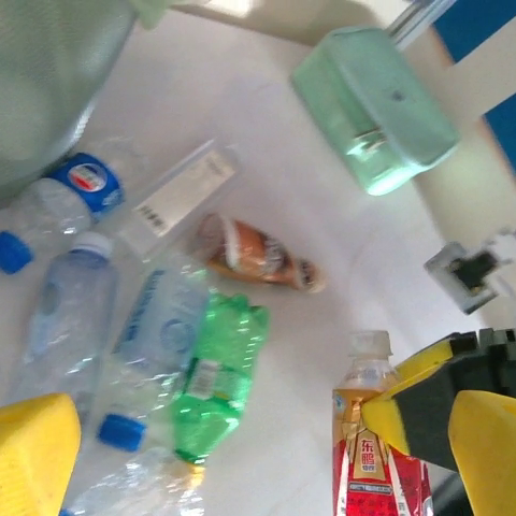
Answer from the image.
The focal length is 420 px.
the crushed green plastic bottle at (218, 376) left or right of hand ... left
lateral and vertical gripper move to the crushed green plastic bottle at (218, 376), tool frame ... left by 0.033 meters / down by 0.162 meters
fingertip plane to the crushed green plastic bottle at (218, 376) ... 0.196 meters
